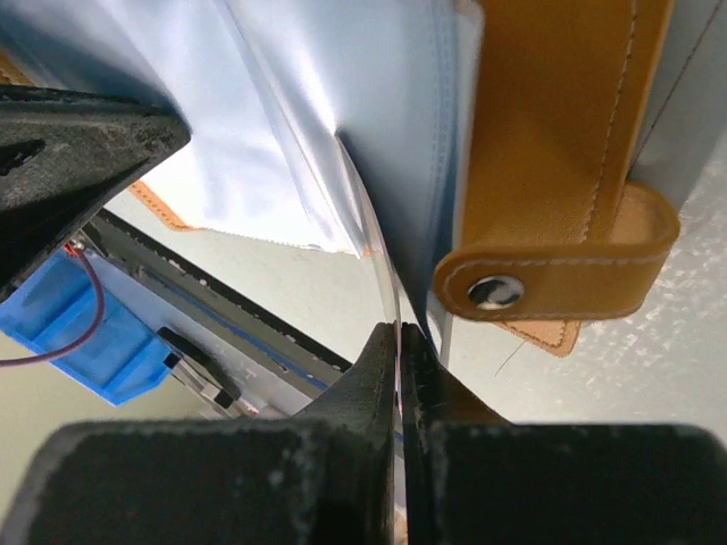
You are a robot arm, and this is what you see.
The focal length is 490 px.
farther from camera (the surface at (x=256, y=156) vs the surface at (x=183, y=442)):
the surface at (x=256, y=156)
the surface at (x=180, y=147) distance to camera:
15 centimeters
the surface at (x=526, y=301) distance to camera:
9 centimeters
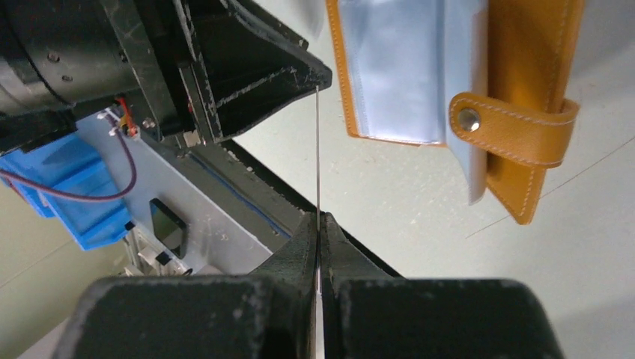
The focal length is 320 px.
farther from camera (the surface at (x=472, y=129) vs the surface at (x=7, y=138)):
the surface at (x=7, y=138)
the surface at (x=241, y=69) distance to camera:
16 centimeters
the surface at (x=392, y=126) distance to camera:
22 centimeters
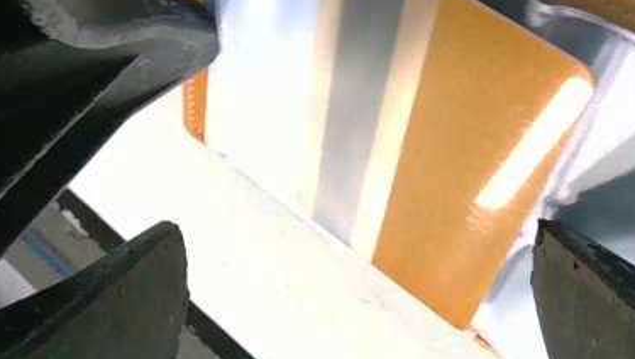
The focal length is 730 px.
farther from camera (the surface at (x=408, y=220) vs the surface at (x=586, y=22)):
the surface at (x=408, y=220)
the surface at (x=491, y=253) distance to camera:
15 centimeters
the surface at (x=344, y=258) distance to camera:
21 centimeters
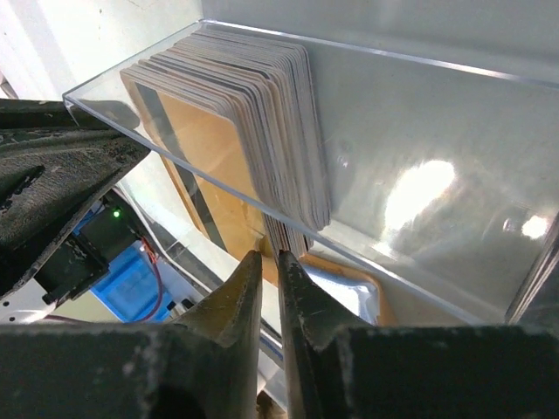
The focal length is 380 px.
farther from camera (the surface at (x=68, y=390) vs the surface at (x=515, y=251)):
the surface at (x=515, y=251)
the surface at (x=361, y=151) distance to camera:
14 centimeters
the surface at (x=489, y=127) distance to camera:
10 centimeters
